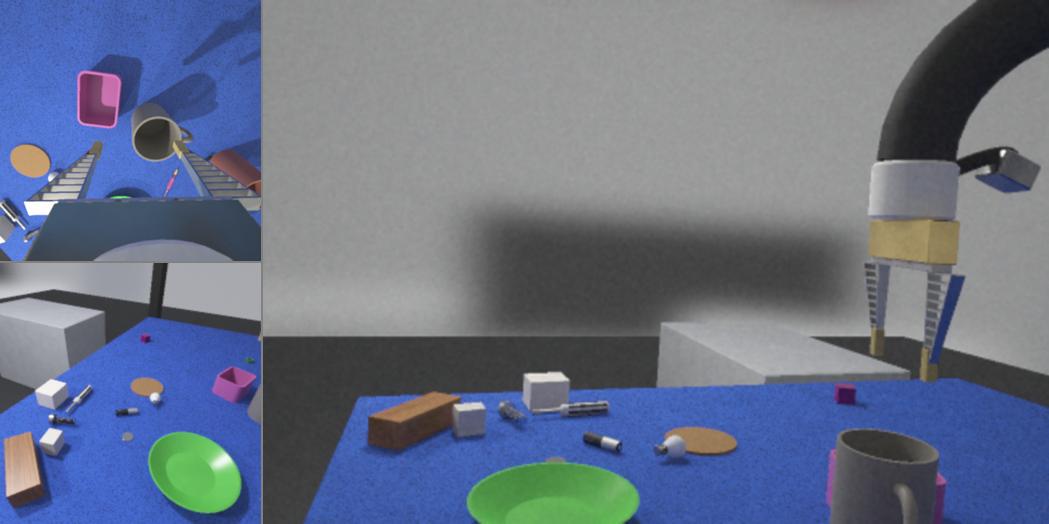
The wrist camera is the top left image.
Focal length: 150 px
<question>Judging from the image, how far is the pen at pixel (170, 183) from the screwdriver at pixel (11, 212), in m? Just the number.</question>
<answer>0.43</answer>
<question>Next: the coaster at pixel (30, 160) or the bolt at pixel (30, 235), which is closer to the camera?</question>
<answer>coaster</answer>
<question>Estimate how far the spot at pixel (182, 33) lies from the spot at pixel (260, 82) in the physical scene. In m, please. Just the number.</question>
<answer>0.19</answer>
